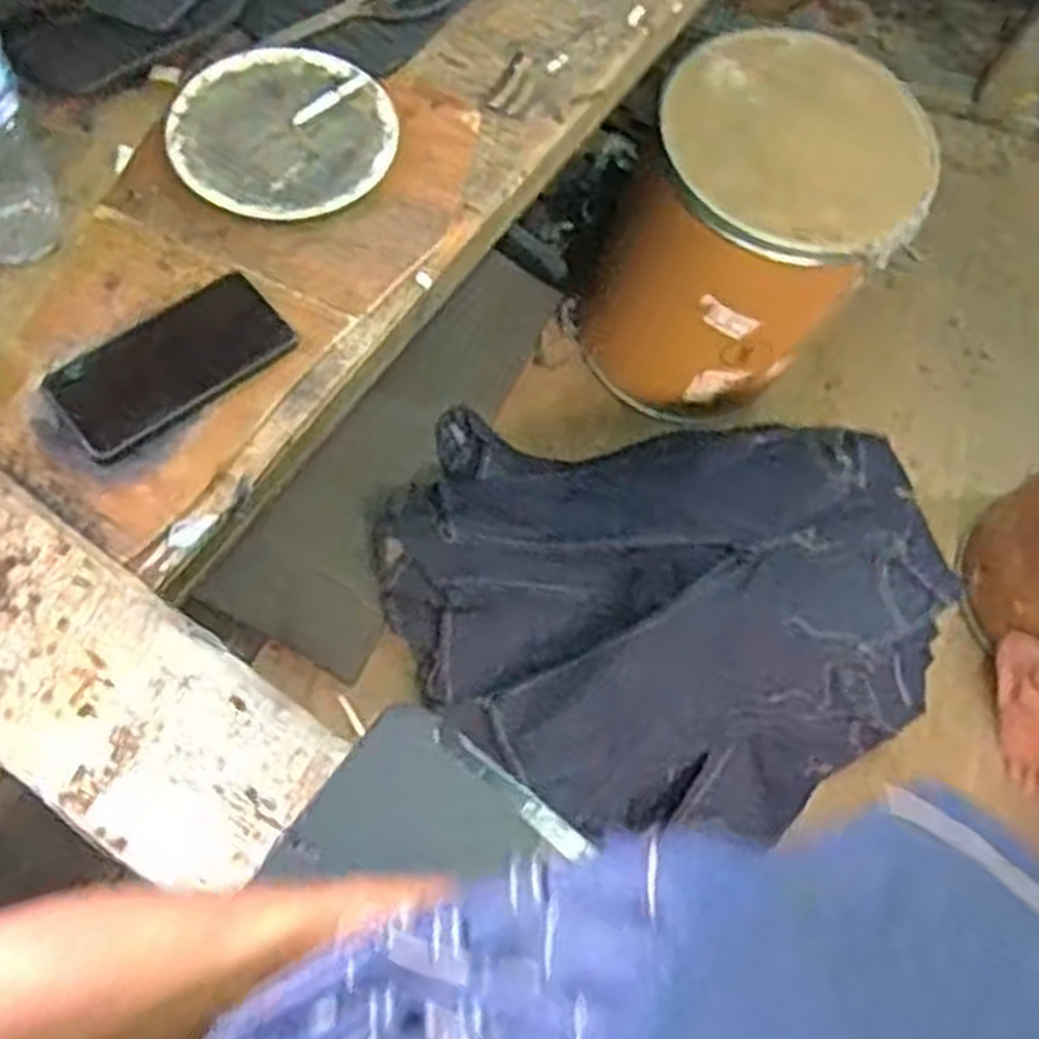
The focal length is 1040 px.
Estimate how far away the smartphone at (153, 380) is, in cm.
71.3
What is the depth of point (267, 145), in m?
0.801
